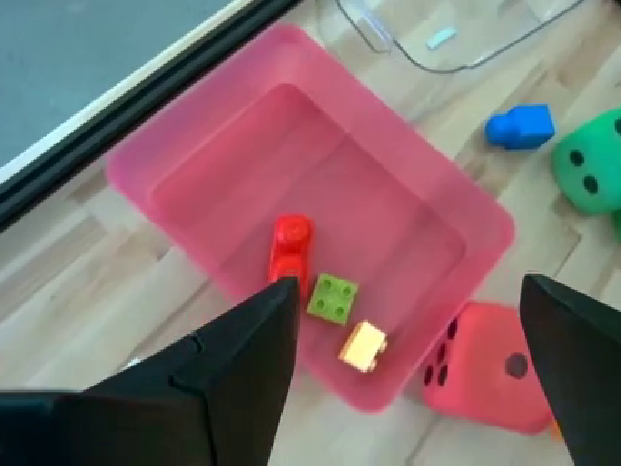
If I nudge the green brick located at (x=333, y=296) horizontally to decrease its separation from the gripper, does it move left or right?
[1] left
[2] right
[2]
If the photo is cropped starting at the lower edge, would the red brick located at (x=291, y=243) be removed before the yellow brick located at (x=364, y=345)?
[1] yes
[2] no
[2]
